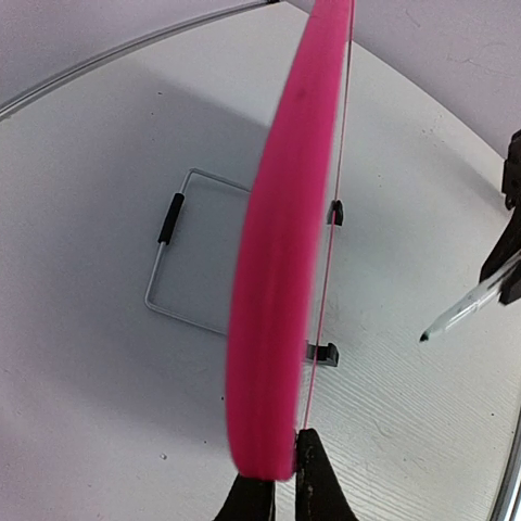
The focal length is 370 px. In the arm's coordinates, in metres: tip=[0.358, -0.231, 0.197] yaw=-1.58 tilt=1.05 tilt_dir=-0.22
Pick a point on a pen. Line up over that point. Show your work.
Pen: at (487, 290)
Spot straight below the gripper: (203, 453)
Error right in the picture: about 0.104 m
Error up in the picture: about 0.065 m
Picture right, in the arm's axes = (cos(yaw), sin(yaw)) = (cos(-1.58), sin(-1.58)) = (-0.009, -1.000)
Picture up, in the arm's axes = (-sin(yaw), cos(yaw)) = (1.000, -0.009)
Move = error right * picture right + error up * picture up = 0.104 * (-0.009, -1.000) + 0.065 * (1.000, -0.009) = (0.064, -0.105) m
Target = tip + move = (0.358, -0.231) + (0.064, -0.105) = (0.422, -0.336) m
Distance to move = sqrt(0.064^2 + (-0.105)^2) = 0.123 m
Lined up already (within 0.02 m)? 0.123 >= 0.02, so no
